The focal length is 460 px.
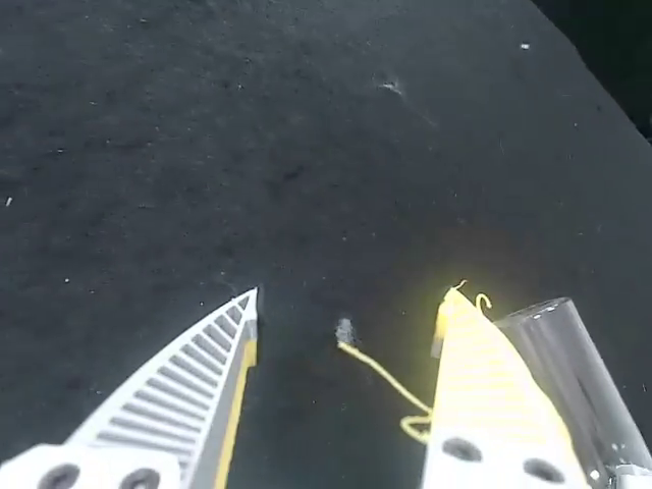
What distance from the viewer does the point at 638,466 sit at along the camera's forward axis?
0.195m

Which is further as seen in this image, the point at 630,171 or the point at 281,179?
the point at 630,171

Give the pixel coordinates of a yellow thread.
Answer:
(387, 377)

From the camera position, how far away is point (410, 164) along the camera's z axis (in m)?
0.251

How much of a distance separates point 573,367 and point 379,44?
8.02 inches

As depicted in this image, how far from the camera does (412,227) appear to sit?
234 millimetres

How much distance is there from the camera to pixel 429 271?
0.228 metres

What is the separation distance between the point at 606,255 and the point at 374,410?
196mm

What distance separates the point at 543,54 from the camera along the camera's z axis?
353mm

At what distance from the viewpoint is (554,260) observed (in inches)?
10.52

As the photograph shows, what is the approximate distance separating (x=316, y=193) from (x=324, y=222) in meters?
0.015

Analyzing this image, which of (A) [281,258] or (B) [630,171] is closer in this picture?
(A) [281,258]

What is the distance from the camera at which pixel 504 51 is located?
13.11 inches

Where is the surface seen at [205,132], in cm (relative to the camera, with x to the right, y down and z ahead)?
(-4.9, -4.7, 20.9)

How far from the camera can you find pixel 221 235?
193 millimetres

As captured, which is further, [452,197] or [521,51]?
[521,51]

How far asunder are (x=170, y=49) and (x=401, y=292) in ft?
0.520

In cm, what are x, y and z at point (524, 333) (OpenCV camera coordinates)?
(9.0, 4.1, 20.0)
